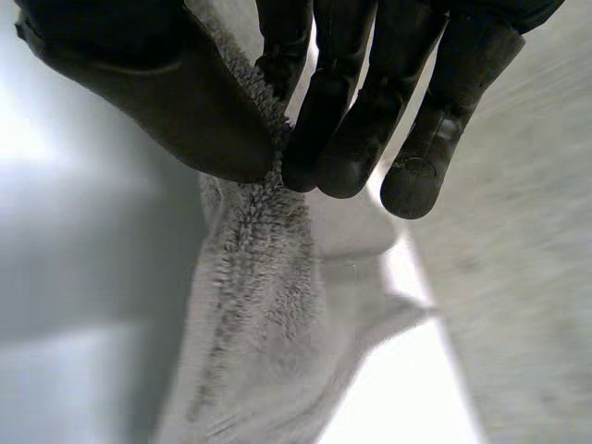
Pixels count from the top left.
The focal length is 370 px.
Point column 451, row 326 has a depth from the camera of 22.3 inches.
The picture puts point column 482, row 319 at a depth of 21.4 inches.
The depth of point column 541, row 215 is 19.9 inches.
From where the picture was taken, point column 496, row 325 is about 20.9 inches away.
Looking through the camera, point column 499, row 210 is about 21.1 inches away.
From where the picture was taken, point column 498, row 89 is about 21.3 inches away.
